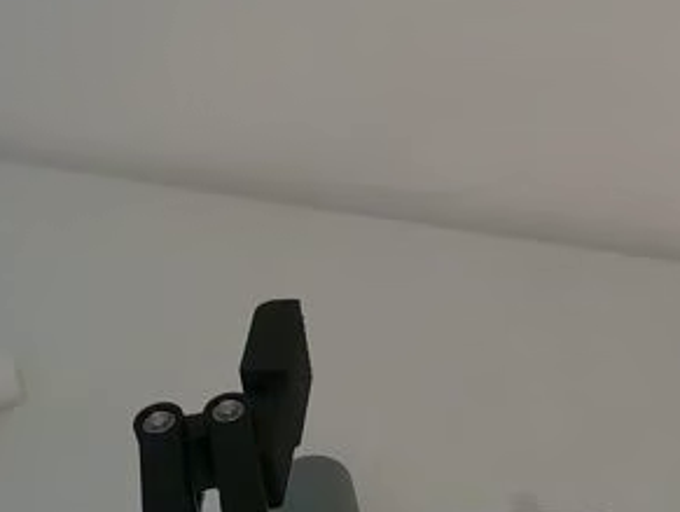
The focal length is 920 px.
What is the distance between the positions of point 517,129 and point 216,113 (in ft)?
0.50

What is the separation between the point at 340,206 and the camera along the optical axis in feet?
1.53

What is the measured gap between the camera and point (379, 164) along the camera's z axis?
44.7 cm

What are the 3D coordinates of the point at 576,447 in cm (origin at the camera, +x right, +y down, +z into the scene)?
(8.0, 6.5, 30.6)

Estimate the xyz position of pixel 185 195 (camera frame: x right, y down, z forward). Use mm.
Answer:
(-73, -30, 458)

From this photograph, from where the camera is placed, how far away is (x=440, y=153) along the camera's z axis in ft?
1.42

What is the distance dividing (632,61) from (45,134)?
12.29 inches

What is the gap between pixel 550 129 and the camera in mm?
406

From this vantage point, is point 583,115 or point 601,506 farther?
point 583,115

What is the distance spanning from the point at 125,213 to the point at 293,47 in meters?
0.11

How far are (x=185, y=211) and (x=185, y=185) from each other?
0.06 meters

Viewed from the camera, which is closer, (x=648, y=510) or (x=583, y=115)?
(x=648, y=510)

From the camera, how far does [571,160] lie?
410 millimetres

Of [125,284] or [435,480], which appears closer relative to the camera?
[435,480]

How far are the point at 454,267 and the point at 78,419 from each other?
0.525ft

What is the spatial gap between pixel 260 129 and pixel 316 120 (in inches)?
1.23

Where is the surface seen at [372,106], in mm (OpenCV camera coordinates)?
(16, -71, 433)

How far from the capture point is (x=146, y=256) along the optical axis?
1.353 ft

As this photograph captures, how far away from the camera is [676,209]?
0.40 metres

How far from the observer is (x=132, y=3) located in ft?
1.48

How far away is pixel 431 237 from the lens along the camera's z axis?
0.42m
